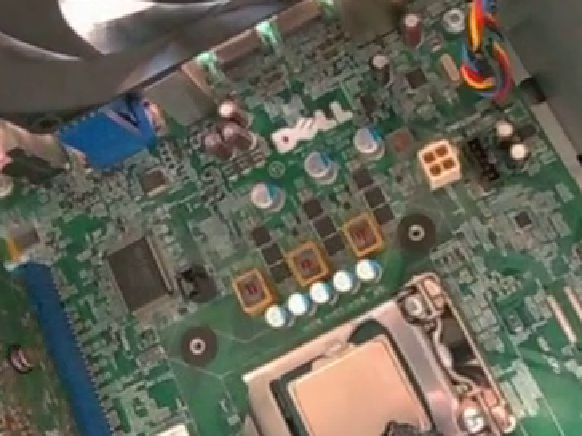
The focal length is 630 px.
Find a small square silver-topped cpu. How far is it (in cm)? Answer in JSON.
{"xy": [358, 390], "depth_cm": 18.3}
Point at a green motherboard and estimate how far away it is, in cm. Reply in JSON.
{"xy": [195, 257], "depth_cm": 20.2}
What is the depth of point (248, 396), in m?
0.189
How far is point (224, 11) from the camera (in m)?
0.156
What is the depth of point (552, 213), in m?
0.194
